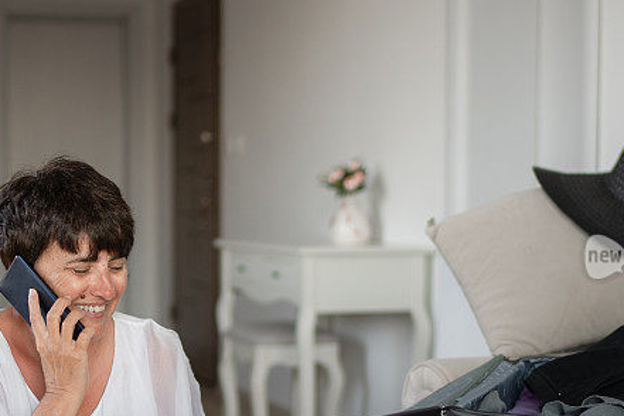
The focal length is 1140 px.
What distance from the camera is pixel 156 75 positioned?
770cm

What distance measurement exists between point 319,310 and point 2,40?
429 centimetres

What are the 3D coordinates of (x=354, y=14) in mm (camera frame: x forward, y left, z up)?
(4727, -175, 794)

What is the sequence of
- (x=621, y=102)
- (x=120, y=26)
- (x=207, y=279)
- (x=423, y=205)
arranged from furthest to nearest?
(x=120, y=26) > (x=207, y=279) > (x=423, y=205) > (x=621, y=102)

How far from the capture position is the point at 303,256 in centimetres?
387

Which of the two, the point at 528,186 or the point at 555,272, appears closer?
the point at 555,272

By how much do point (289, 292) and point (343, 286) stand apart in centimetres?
20

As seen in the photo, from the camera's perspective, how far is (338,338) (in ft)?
15.9

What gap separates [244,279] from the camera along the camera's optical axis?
4.44m

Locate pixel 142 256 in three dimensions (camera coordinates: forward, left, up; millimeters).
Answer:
(7792, 1158, -334)

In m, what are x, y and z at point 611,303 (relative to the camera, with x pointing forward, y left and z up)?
(2.35, -0.62, -0.20)

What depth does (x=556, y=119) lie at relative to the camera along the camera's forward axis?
3815mm

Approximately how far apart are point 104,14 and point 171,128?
36.8 inches

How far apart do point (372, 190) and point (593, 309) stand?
2.22 metres

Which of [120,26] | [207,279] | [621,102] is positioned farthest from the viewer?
[120,26]

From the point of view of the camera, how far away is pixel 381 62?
4466 mm

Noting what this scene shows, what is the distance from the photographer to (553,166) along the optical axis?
12.5ft

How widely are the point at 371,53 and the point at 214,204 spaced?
2.20 m

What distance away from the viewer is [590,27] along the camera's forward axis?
3489 millimetres

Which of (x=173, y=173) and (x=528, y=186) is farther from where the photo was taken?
(x=173, y=173)

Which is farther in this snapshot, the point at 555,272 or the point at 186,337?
the point at 186,337

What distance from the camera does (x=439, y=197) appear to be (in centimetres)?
394

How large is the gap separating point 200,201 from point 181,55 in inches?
38.8
